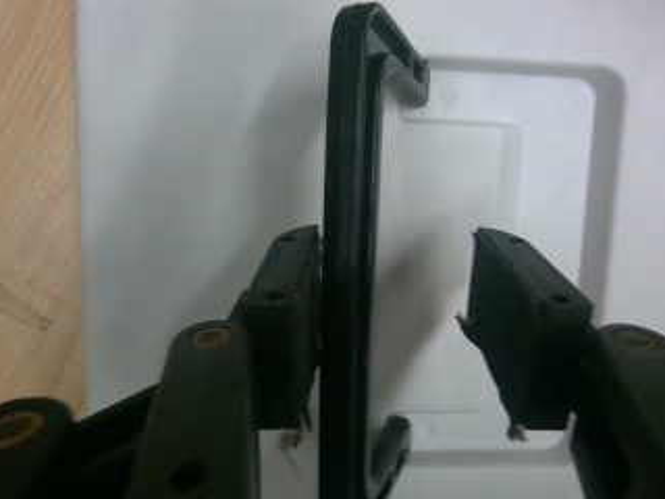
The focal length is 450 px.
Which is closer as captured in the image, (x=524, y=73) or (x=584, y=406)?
(x=584, y=406)

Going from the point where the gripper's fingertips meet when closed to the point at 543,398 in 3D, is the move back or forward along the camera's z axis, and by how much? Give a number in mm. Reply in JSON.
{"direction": "back", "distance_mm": 39}

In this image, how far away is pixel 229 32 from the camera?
0.137m

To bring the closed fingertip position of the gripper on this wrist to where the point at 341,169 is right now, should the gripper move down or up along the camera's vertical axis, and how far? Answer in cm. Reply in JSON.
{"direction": "up", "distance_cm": 2.1}

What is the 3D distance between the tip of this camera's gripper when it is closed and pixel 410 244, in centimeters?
2.8

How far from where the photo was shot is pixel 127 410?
2.75 inches

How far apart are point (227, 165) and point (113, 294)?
0.181ft

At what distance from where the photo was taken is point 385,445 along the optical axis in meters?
0.107

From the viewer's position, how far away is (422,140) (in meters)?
0.133

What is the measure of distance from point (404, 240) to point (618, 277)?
0.223 ft

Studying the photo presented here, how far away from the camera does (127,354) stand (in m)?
0.150

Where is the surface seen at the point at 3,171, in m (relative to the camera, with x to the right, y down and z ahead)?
(-0.105, -0.025, 0.148)

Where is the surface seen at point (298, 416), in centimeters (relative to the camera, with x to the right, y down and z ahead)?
(-0.6, 2.9, 7.7)

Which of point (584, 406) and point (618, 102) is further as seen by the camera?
point (618, 102)

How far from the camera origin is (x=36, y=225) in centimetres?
15.0

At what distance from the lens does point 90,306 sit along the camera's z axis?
14.7 centimetres

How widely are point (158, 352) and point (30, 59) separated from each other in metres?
0.100

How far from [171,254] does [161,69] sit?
0.056m

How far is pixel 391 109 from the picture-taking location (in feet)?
0.430

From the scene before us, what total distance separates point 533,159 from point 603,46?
38 mm

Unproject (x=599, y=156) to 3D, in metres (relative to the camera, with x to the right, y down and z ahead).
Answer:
(0.082, -0.028, 0.134)

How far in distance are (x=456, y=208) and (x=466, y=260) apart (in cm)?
1.6

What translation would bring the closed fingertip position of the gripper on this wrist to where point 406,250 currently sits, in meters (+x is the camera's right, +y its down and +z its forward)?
(0.007, -0.007, 0.025)

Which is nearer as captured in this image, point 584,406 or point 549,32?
point 584,406

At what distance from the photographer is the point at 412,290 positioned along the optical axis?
0.139 m
